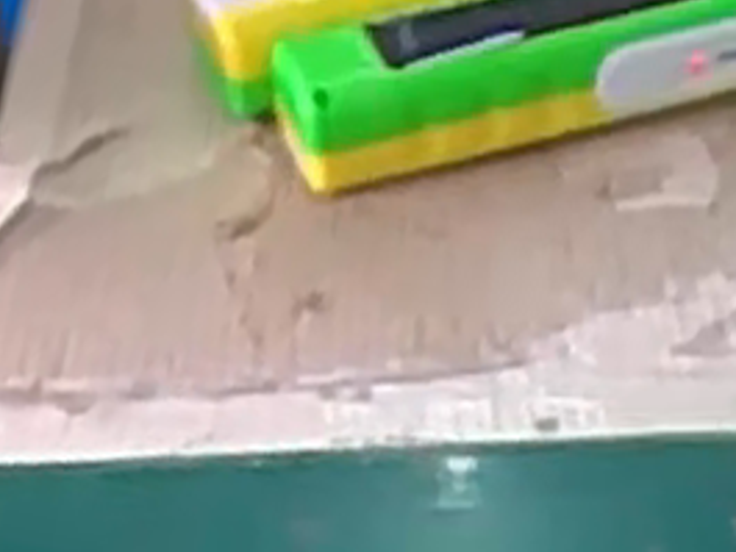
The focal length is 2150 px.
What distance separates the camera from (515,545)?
449mm

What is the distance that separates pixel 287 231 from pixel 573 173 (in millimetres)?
75

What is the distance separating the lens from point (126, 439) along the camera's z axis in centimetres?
48.3

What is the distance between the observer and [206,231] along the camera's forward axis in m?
0.539

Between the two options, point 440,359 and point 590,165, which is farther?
point 590,165

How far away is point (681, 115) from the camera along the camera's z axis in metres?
0.565

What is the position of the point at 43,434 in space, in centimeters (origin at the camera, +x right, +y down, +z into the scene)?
(-7.2, 3.5, 48.3)

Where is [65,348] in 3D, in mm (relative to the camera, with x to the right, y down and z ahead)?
(-71, 17, 510)

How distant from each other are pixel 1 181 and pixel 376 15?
0.106 meters

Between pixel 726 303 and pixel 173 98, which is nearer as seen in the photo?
pixel 726 303

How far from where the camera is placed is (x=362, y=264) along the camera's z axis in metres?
0.531

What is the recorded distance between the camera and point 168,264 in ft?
1.751

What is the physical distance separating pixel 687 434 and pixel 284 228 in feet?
0.404

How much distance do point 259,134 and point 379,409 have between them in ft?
0.389

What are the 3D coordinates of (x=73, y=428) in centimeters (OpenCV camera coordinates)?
(-6.5, 3.4, 48.2)

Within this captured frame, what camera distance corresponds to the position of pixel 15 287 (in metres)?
0.526

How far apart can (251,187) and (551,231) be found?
0.079m

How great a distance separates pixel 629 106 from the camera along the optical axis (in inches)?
22.05

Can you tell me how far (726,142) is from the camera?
56.9 cm
